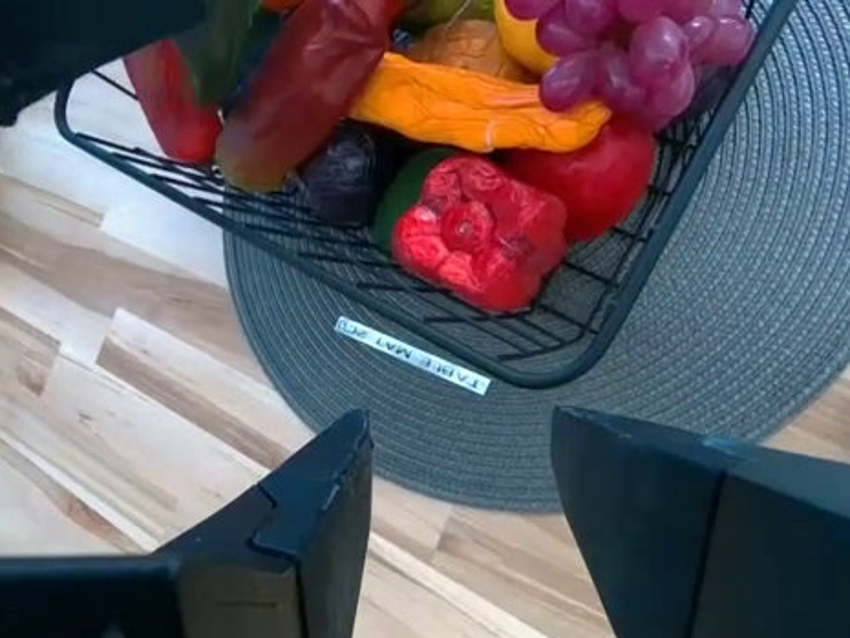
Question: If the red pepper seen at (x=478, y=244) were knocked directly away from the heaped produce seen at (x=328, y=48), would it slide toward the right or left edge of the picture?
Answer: right

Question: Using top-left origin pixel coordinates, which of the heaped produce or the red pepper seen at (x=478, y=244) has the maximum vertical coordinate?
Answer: the red pepper

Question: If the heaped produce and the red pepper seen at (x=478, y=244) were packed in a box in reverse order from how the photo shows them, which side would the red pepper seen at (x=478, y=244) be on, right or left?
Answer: left

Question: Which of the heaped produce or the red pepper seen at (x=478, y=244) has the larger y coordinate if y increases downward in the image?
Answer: the red pepper

